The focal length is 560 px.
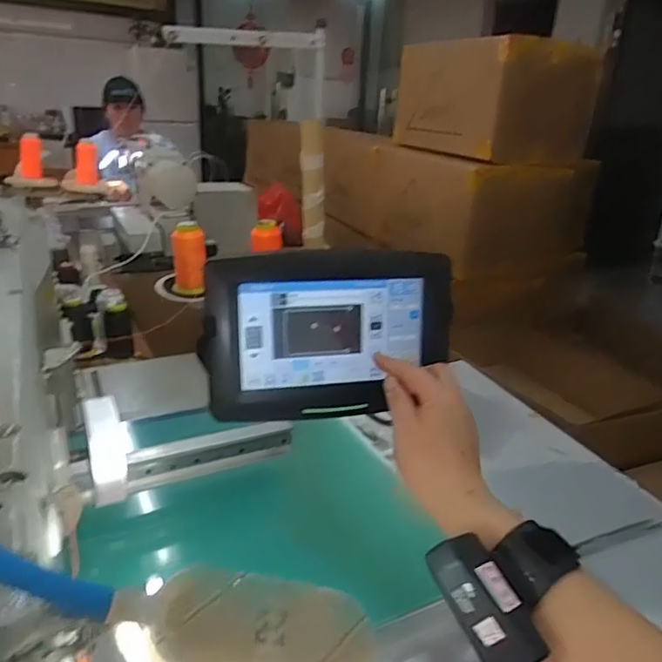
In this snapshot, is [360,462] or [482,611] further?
[360,462]

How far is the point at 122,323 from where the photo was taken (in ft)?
3.62

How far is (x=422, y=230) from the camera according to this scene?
2118 mm

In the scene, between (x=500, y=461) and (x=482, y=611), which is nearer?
(x=482, y=611)

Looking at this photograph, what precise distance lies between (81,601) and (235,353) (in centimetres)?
28.9

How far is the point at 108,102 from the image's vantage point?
2539 mm

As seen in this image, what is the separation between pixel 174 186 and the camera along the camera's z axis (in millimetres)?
1731

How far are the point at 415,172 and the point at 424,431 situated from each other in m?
1.86

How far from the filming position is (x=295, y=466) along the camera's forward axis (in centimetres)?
65.0

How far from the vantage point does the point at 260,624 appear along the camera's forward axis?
18.1cm

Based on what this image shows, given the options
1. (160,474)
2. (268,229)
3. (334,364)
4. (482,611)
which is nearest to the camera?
(482,611)

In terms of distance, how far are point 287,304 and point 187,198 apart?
55.87 inches

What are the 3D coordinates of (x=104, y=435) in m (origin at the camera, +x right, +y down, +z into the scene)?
(-0.141, 0.065, 0.352)

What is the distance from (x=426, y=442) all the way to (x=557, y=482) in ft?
2.97

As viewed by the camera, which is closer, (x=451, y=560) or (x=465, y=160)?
(x=451, y=560)

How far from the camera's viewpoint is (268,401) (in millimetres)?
462

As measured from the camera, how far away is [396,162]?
88.34 inches

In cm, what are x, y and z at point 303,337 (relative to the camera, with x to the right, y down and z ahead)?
(-2.2, 0.5, 46.1)

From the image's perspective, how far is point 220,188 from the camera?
2.00 m

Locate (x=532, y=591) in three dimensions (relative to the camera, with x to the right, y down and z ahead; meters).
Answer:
(0.111, 0.144, 0.312)

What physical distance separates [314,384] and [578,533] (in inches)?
37.13

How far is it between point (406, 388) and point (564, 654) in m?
0.20

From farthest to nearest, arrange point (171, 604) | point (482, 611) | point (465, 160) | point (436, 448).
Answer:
point (465, 160)
point (436, 448)
point (482, 611)
point (171, 604)
